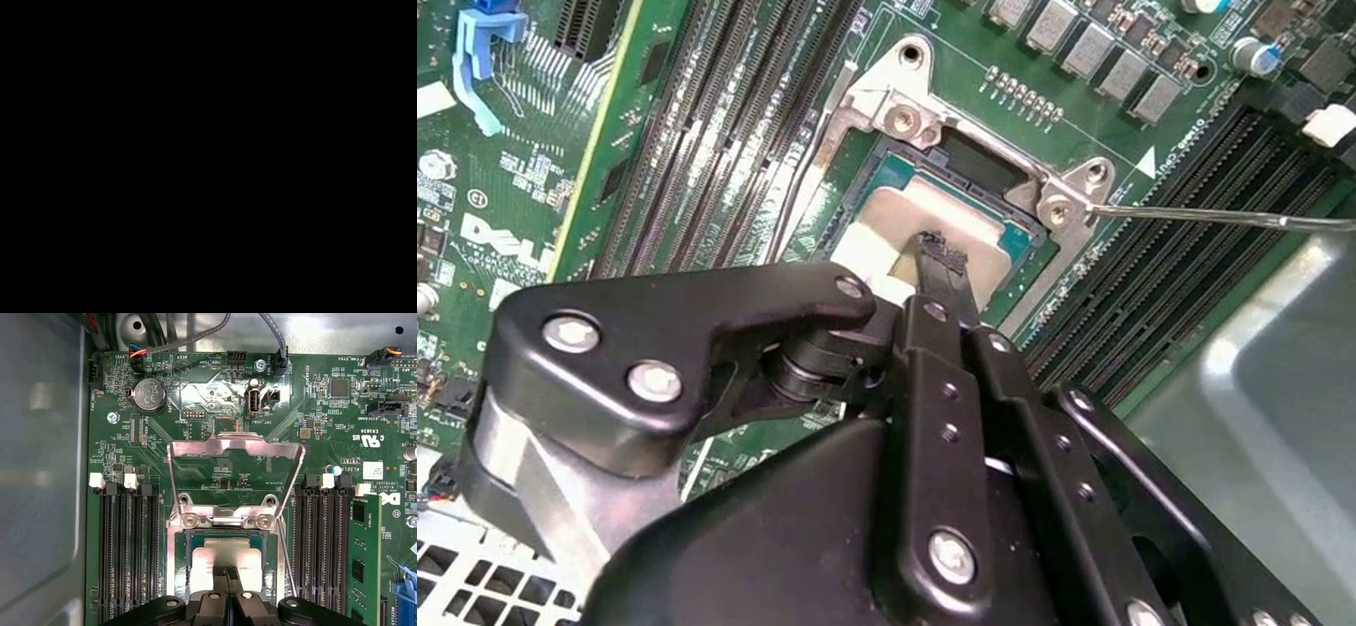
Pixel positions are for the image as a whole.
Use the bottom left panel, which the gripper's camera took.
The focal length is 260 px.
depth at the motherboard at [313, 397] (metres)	0.167
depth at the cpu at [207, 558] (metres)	0.158
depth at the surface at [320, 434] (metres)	0.166
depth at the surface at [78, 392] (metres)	0.159
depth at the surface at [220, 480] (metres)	0.167
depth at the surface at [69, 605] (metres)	0.154
